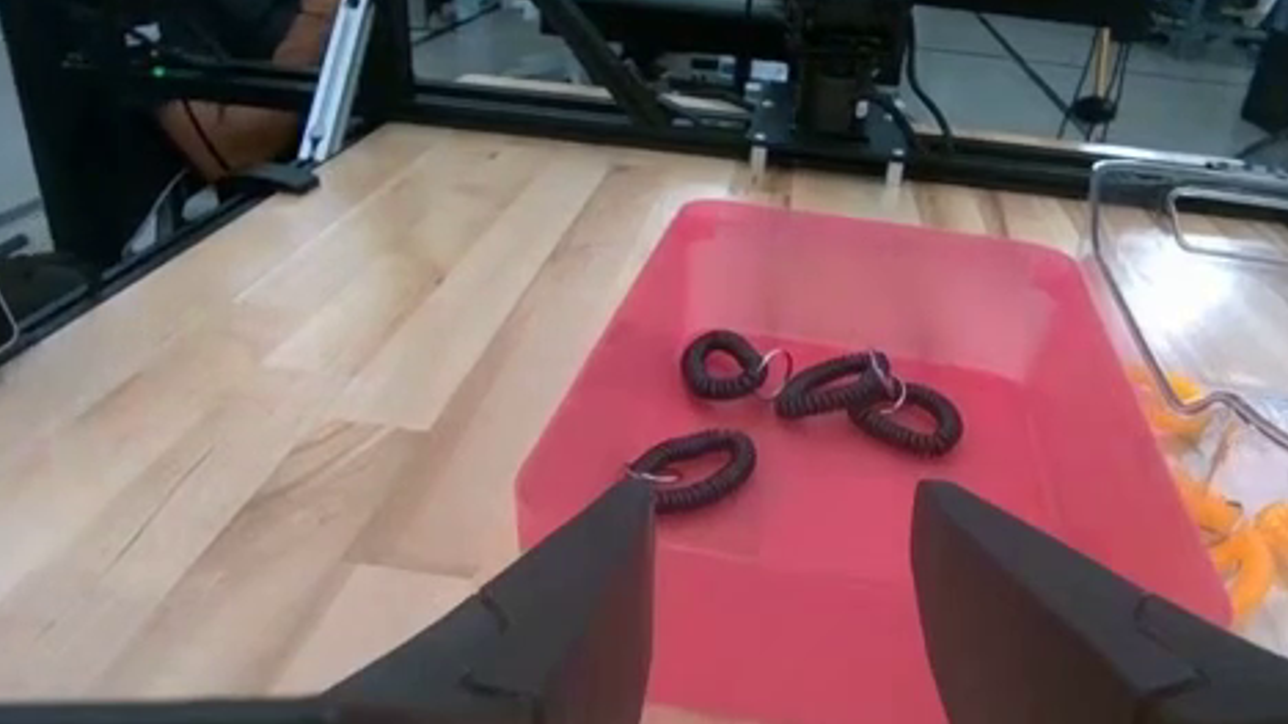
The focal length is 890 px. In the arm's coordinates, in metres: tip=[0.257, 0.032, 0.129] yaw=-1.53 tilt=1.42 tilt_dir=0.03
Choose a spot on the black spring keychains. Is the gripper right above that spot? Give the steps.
Black spring keychains: at (832, 381)
Where the gripper would land: below the picture
Gap right in the picture ≈ 0.056 m
Gap up in the picture ≈ 0.268 m
Picture right, in the arm's axes = (cos(yaw), sin(yaw)) = (cos(-1.53), sin(-1.53)) = (0.041, -0.999)
Picture up, in the arm's axes = (-sin(yaw), cos(yaw)) = (0.999, 0.041)
Move = gap right * picture right + gap up * picture up = 0.056 * (0.041, -0.999) + 0.268 * (0.999, 0.041) = (0.270, -0.045) m
Goal = tip + move = (0.257, 0.032) + (0.270, -0.045) = (0.527, -0.013) m
Length of the move = sqrt(0.270^2 + (-0.045)^2) = 0.274 m
Lined up (within 0.02 m)? 0.274 >= 0.02, so no
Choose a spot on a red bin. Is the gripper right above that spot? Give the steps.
Red bin: at (939, 304)
Where the gripper would land: below the picture
Gap right in the picture ≈ 0.112 m
Gap up in the picture ≈ 0.316 m
Picture right, in the arm's axes = (cos(yaw), sin(yaw)) = (cos(-1.53), sin(-1.53)) = (0.041, -0.999)
Picture up, in the arm's axes = (-sin(yaw), cos(yaw)) = (0.999, 0.041)
Move = gap right * picture right + gap up * picture up = 0.112 * (0.041, -0.999) + 0.316 * (0.999, 0.041) = (0.320, -0.099) m
Goal = tip + move = (0.257, 0.032) + (0.320, -0.099) = (0.577, -0.067) m
Length of the move = sqrt(0.320^2 + (-0.099)^2) = 0.335 m
Lined up (within 0.02 m)? 0.335 >= 0.02, so no
